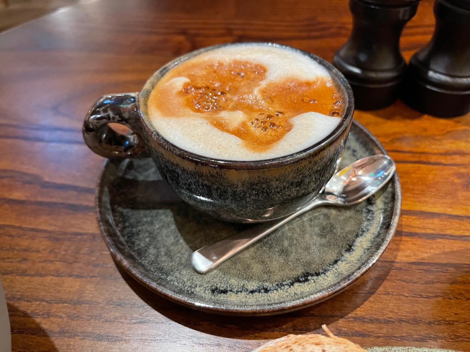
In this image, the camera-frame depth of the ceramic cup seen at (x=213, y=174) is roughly 224 mm.
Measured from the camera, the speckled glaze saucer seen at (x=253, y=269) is 244 mm away.
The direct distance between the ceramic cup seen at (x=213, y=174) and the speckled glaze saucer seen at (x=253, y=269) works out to 52 mm.
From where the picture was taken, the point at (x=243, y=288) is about 236 mm away.
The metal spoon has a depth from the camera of 278 mm.
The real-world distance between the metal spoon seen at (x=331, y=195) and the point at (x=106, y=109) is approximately 125 mm.
